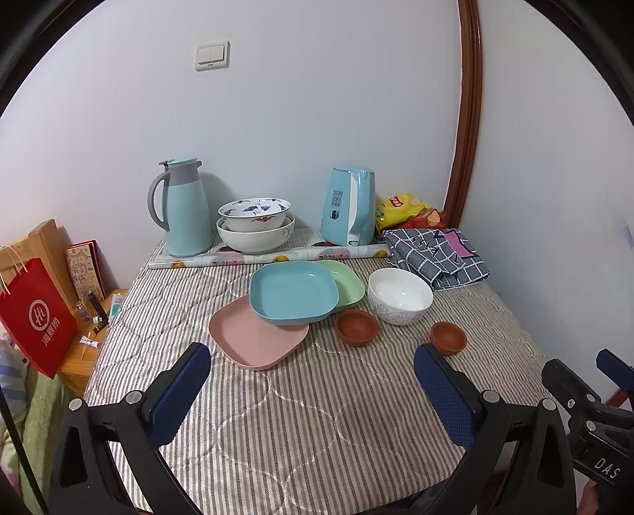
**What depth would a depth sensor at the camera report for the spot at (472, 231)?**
~71.5 centimetres

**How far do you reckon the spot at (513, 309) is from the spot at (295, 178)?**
~76.1 centimetres

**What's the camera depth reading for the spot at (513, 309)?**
~54.6 centimetres

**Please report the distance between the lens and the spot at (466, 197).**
~71.5 centimetres

